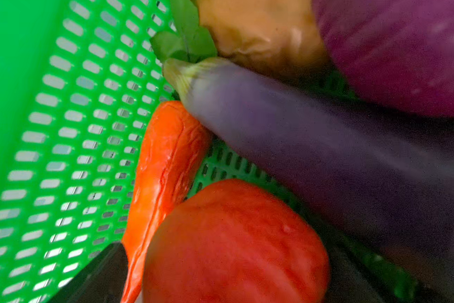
Would the right arm have the shorter reach to the long purple eggplant, if arms stood at the photo's left and right edges?
Yes.

If I crop a thin strip at a time from the left side, which of the red tomato at x=237, y=268 or the long purple eggplant stays in the picture longer?
The long purple eggplant.

